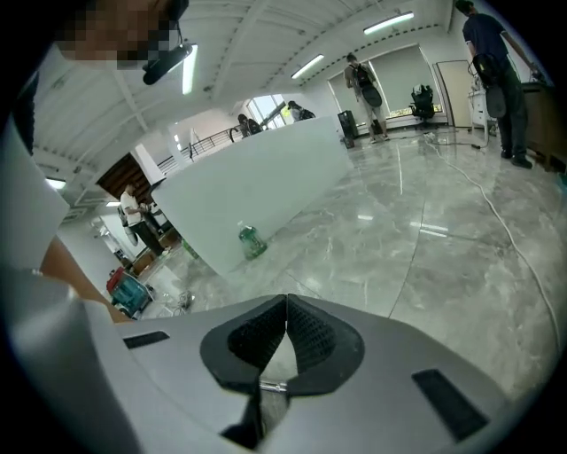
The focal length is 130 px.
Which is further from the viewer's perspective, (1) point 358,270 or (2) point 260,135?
(2) point 260,135

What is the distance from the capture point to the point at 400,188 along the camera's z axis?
0.647 m

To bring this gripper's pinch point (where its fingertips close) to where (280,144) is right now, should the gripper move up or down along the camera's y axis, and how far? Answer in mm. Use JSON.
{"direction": "up", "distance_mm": 555}

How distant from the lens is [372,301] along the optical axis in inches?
12.02

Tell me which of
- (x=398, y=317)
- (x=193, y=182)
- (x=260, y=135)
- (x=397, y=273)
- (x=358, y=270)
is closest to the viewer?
(x=398, y=317)

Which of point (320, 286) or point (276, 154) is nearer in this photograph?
point (320, 286)

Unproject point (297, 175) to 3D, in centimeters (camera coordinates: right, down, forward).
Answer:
(6.6, -34.6, 85.7)

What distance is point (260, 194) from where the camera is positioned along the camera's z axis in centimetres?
73.4

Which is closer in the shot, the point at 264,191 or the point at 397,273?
the point at 397,273

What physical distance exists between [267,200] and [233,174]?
0.238 m

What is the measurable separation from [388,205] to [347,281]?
0.470m

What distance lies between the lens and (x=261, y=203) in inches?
29.45

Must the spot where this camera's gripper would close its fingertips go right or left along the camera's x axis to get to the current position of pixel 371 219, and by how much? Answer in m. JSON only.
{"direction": "right", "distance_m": 0.400}

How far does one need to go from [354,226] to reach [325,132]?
2.852ft

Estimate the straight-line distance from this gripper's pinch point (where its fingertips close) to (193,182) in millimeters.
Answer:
645

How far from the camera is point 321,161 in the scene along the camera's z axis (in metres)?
0.969

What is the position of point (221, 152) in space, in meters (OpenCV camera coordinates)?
(-0.320, -0.367, 0.566)

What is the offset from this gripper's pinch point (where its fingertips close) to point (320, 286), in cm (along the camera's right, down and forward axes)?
(11.8, 14.8, 31.6)

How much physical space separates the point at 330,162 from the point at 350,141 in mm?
2315

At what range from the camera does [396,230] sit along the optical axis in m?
0.450

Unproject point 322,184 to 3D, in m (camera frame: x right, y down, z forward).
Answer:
(0.275, -0.335, 1.017)

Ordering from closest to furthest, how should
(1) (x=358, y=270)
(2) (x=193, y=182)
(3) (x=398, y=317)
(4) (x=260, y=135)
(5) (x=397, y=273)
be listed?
(3) (x=398, y=317), (5) (x=397, y=273), (1) (x=358, y=270), (2) (x=193, y=182), (4) (x=260, y=135)

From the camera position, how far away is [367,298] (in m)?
0.321

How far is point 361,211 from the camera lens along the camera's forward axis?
25.34 inches

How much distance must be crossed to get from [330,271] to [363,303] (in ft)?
0.531

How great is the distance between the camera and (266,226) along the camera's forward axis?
0.795m

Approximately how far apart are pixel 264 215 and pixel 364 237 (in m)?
0.536
